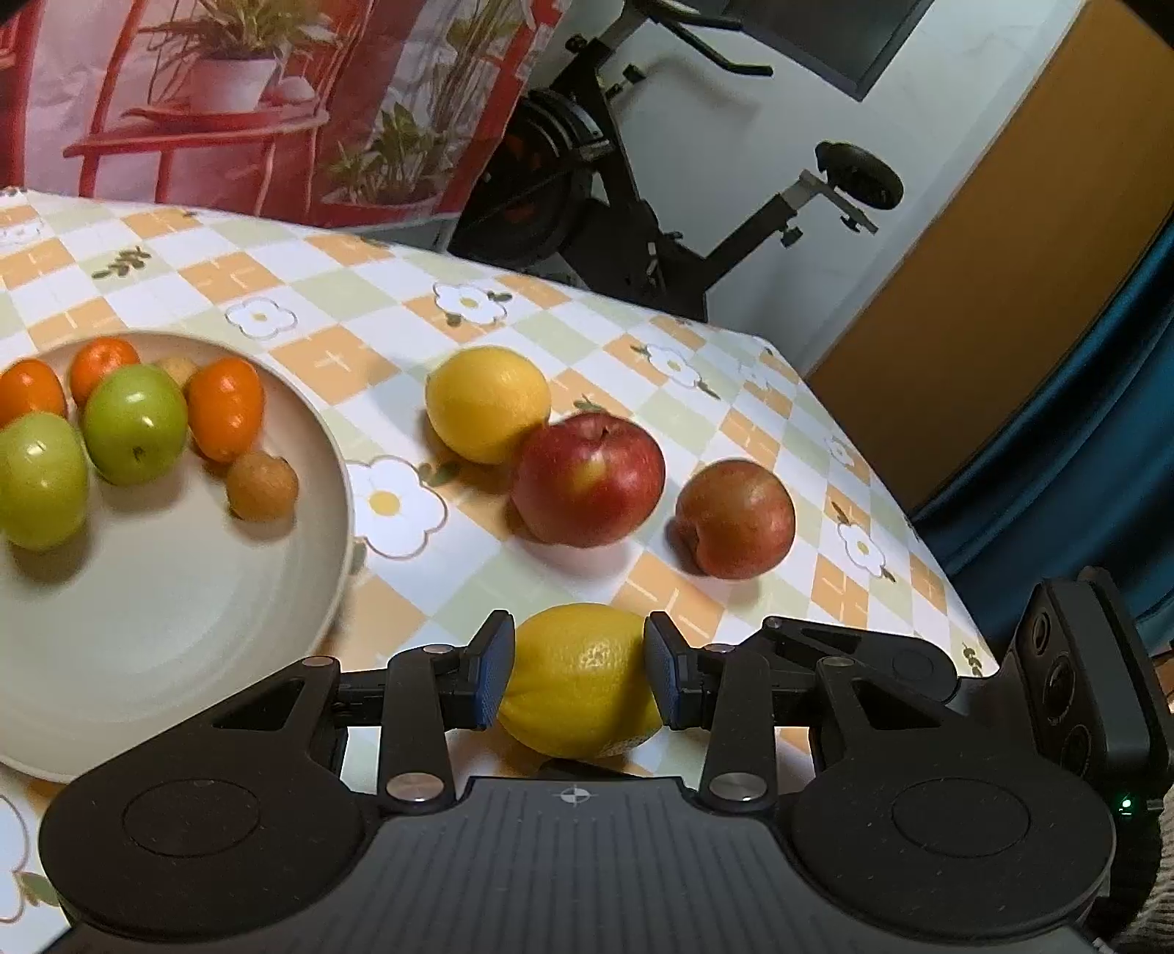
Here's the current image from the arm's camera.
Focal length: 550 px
Question: Which side edge of the frame is the plate at (128, 627) closest to: left or right?
Answer: left

Question: Scanning sideways across the image, starting from which edge, left or right, would the plate at (128, 627) turn up sooner?
Answer: left

Question: Suppose a robot labels objects in order along a horizontal pass, and the red apple at (588, 478) gets a later label than the small brown fruit at (263, 485). Did it start at the right or left?
Answer: left

Question: If the arm drove the camera straight at either of the exercise bike at (532, 207) or the small brown fruit at (263, 485) at the same speed, which would leave less time to stop before impact?
Answer: the small brown fruit

Question: If the two objects switched spots, which would shift right in the camera's view, the red apple at (588, 478) or the small brown fruit at (263, 485)?
Answer: the small brown fruit

Question: Reading the image line by line, starting at the top like a page of text, which of the exercise bike at (532, 207) or the red apple at (588, 478) comes later?
Answer: the red apple

